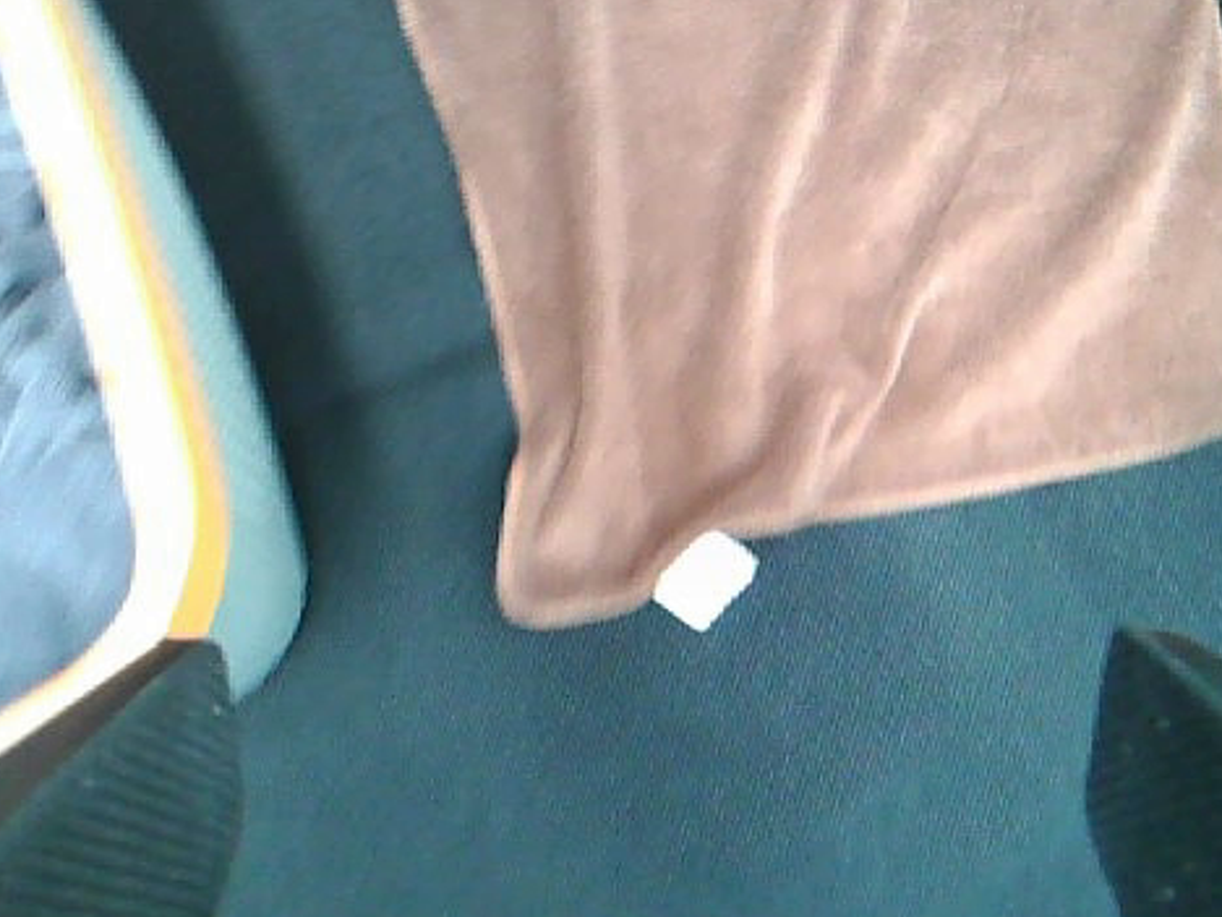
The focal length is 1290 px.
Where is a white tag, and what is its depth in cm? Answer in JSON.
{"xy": [711, 573], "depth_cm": 45.8}
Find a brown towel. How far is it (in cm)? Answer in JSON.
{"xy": [839, 116], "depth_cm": 50.3}
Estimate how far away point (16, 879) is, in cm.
8.1
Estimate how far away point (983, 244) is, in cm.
49.4
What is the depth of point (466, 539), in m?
0.46
